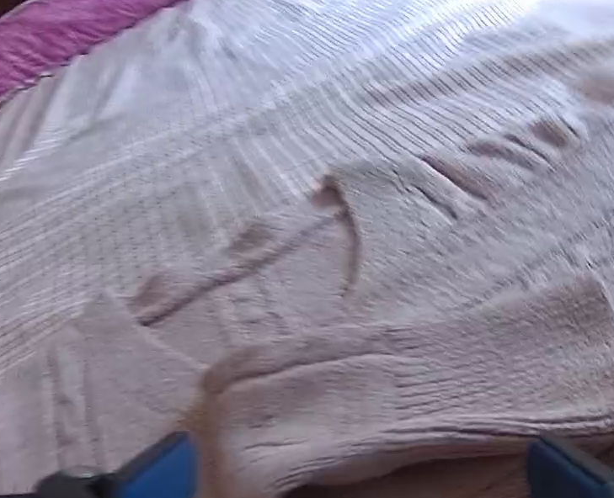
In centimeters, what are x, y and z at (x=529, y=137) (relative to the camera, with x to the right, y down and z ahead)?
(11.9, -6.2, 32.1)

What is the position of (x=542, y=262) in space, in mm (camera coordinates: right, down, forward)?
(98, 5, 247)

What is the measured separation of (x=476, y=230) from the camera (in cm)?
27.8

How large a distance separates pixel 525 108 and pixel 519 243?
13.5cm

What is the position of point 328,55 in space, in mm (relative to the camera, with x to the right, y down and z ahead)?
(18, -185, 577)

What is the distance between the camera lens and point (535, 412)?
0.578ft

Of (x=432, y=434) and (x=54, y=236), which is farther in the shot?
(x=54, y=236)

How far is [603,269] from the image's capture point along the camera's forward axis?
23.1cm

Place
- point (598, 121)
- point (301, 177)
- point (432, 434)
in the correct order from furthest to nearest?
1. point (301, 177)
2. point (598, 121)
3. point (432, 434)

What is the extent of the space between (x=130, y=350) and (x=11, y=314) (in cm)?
14.2

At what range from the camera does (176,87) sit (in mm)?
697

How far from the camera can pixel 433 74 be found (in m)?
0.443

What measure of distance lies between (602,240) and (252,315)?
0.161 m

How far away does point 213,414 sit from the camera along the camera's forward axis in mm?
222

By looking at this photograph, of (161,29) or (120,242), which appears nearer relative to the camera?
(120,242)

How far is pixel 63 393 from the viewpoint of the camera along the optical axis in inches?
11.44

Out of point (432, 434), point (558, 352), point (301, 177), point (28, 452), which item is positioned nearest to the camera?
point (432, 434)

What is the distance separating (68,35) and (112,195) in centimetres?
98.4

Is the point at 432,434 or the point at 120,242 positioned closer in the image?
the point at 432,434

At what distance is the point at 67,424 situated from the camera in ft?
0.892

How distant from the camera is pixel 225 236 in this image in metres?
0.358

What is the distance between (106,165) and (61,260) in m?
0.149

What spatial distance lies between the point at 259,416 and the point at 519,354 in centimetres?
9.2
